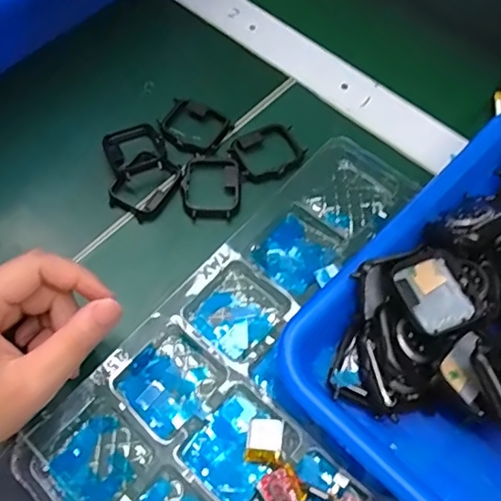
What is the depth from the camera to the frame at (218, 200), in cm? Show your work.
Edge pixels: (210, 156), (210, 218)
Real size across the line of sight: about 4.0 cm
Apparent size = 218 - 156 = 62 px
Focal length: about 540 px
Depth = focal length * real size / apparent size = 540 * 4.0 / 62 = 34.8 cm
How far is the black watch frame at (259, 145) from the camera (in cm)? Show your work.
Edge pixels: (241, 172), (294, 136)
Real size across the line of sight: about 4.2 cm
Apparent size = sqrt((294 - 241)^2 + (172 - 136)^2) = 64 px
Depth = focal length * real size / apparent size = 540 * 4.2 / 64 = 35.4 cm
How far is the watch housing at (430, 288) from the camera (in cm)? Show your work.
Edge pixels: (416, 260), (454, 330)
Real size across the line of sight: about 4.0 cm
Apparent size = sqrt((454 - 416)^2 + (330 - 260)^2) = 80 px
Depth = focal length * real size / apparent size = 540 * 4.0 / 80 = 27.0 cm
